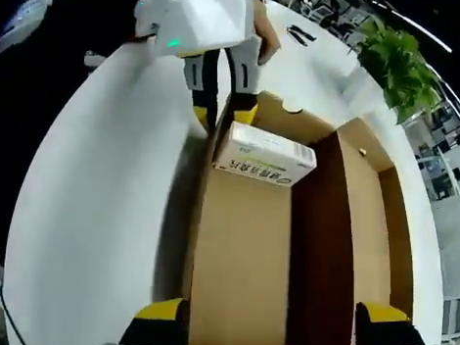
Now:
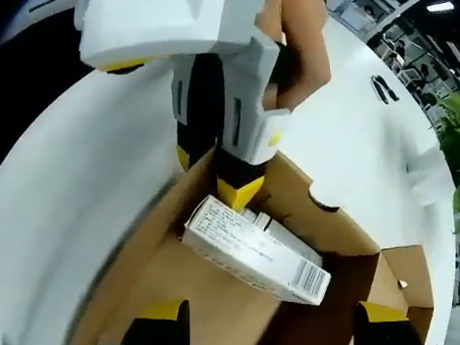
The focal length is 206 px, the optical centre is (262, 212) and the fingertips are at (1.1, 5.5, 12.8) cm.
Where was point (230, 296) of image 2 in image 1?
[258, 192]
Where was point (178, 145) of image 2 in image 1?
[195, 106]
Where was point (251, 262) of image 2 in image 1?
[268, 147]
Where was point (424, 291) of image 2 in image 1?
[381, 154]
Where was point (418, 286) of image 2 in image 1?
[374, 151]
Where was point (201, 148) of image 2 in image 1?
[212, 102]
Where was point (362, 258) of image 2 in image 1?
[327, 137]
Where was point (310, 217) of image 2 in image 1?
[287, 122]
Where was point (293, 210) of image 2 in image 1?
[276, 121]
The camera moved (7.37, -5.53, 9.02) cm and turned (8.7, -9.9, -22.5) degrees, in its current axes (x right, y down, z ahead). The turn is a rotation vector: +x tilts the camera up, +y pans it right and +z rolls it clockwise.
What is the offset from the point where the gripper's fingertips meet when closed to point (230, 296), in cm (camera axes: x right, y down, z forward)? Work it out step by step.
In image 1: (258, 192)
Lens distortion: too large to triangulate
Depth ~ 18.2 cm
Right of the camera ~ -3.1 cm
Down from the camera ~ 8.0 cm
Offset = (right, down, depth) - fingertips = (-3.1, 8.0, 18.2) - (1.1, 5.5, 12.8) = (-4.2, 2.5, 5.4) cm
Would the fingertips close on that exact spot? no
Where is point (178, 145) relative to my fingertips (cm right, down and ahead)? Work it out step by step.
In image 1: (195, 106)
Lens distortion: large, but it mostly cancels out here
Without the rotation = (195, 106) rotated by (-8.7, 9.9, 22.5) degrees = (270, 135)
Shift in x = 270 - 178 = 92 px
Pixels from centre = 270 - 262 = 8 px
Depth = (focal length * move right - pixels from centre * move ahead) / shift = (206 * 7.37 - 8 * 9.02) / 92 = (1518.22 - 72.16) / 92 = 1446.06 / 92 = 15.7 cm
Right of the camera ~ -7.1 cm
Down from the camera ~ -5.6 cm
Offset = (right, down, depth) - fingertips = (-7.1, -5.6, 15.7) - (1.1, 5.5, 12.8) = (-8.2, -11.1, 2.9) cm
Would the fingertips close on that exact spot? no
